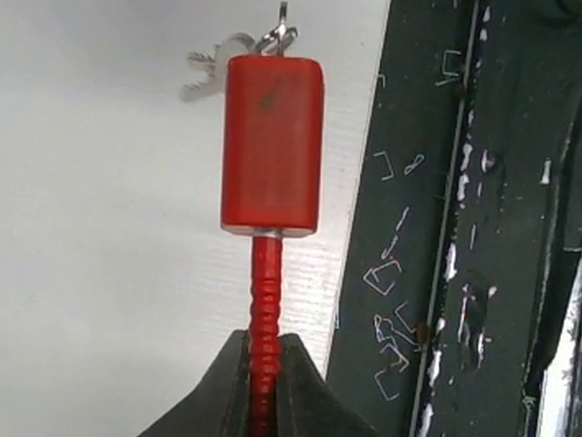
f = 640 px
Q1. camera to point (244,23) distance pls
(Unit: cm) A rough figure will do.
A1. 30 cm

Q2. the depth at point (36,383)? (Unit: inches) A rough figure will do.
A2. 10 in

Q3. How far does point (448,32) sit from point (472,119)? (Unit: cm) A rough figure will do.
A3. 6 cm

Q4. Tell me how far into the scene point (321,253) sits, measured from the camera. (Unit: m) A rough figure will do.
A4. 0.28 m

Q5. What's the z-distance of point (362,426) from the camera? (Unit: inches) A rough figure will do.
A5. 4 in

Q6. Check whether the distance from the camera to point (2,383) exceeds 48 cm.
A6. no

